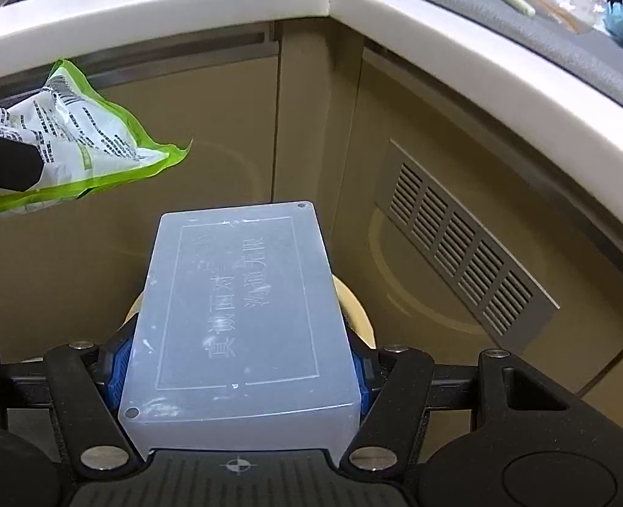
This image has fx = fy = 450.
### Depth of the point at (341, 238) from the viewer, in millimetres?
Close to 599 millimetres.

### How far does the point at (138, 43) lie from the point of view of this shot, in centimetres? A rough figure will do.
The camera is 35 centimetres from the point at (138, 43).

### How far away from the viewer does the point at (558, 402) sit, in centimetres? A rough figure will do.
That's 7 centimetres.

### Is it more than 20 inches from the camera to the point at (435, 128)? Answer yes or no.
no

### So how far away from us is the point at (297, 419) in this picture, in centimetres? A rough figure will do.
Approximately 10 centimetres.

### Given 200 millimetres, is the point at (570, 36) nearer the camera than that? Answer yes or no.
no

